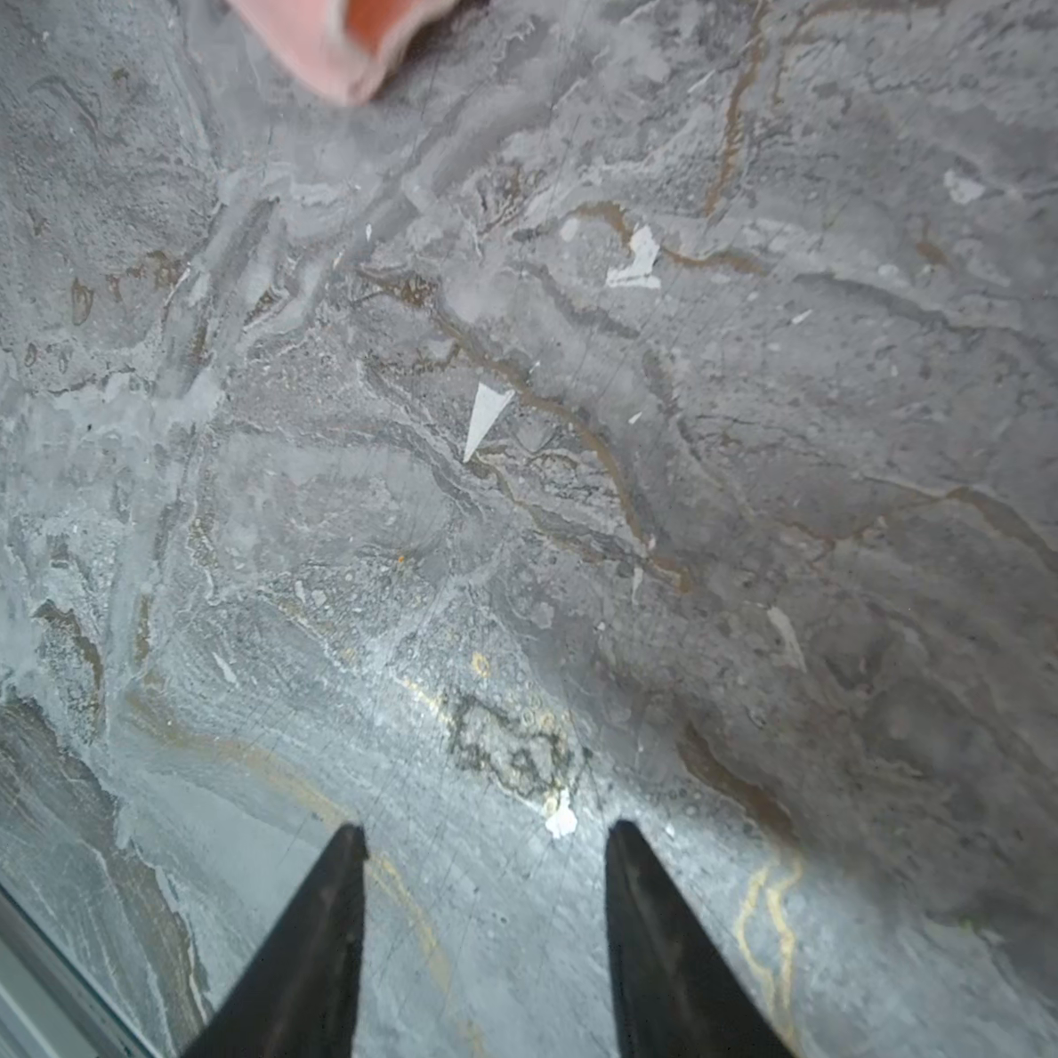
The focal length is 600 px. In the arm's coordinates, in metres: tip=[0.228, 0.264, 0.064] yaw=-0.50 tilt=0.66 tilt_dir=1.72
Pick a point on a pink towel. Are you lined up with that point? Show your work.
Pink towel: at (338, 39)
Going straight down, the gripper lands at: (574, 753)
Gap right in the picture: about -0.056 m
Gap up in the picture: about 0.169 m
Picture right, in the arm's axes = (cos(yaw), sin(yaw)) = (cos(-0.50), sin(-0.50)) = (0.878, -0.479)
Picture up, in the arm's axes = (-sin(yaw), cos(yaw)) = (0.479, 0.878)
Move = gap right * picture right + gap up * picture up = -0.056 * (0.878, -0.479) + 0.169 * (0.479, 0.878) = (0.032, 0.175) m
Target = tip + move = (0.228, 0.264) + (0.032, 0.175) = (0.260, 0.439) m
Distance to move = sqrt(0.032^2 + 0.175^2) = 0.178 m
Lined up (within 0.02 m)? 0.178 >= 0.02, so no
